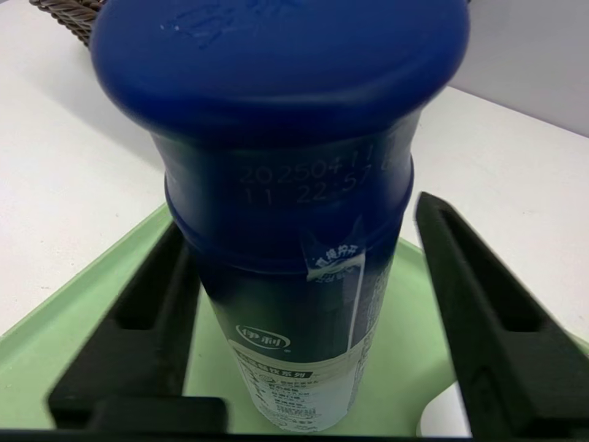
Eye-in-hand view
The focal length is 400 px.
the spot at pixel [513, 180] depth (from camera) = 27 centimeters
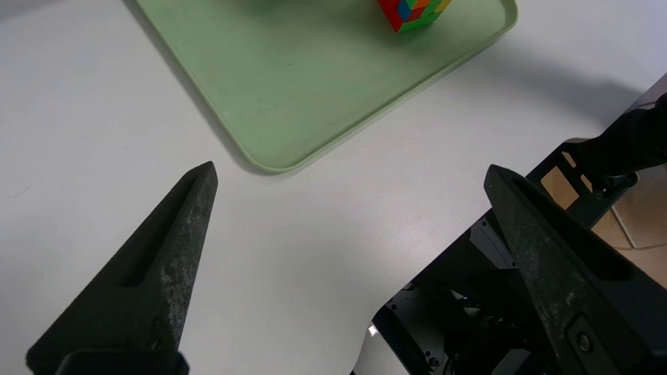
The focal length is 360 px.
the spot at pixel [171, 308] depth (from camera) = 8 centimeters
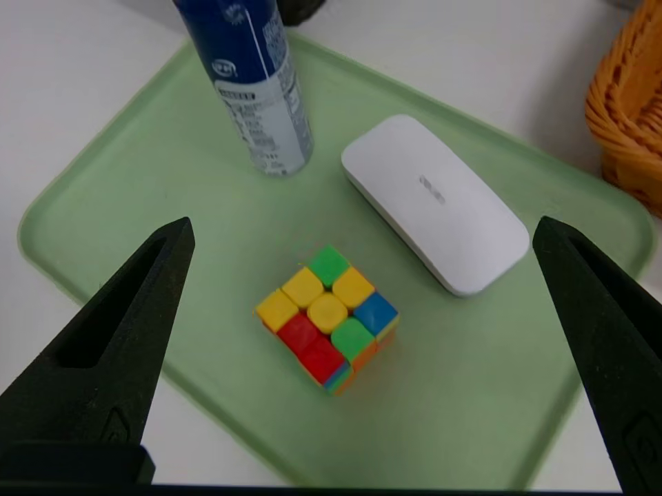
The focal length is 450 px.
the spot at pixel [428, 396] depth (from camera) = 27 centimeters
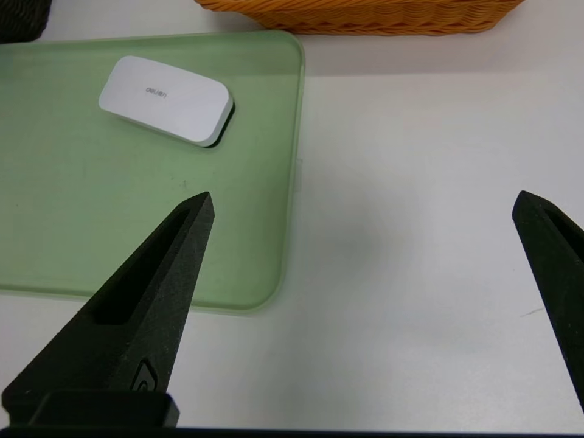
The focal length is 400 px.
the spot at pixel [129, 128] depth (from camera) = 41 centimeters
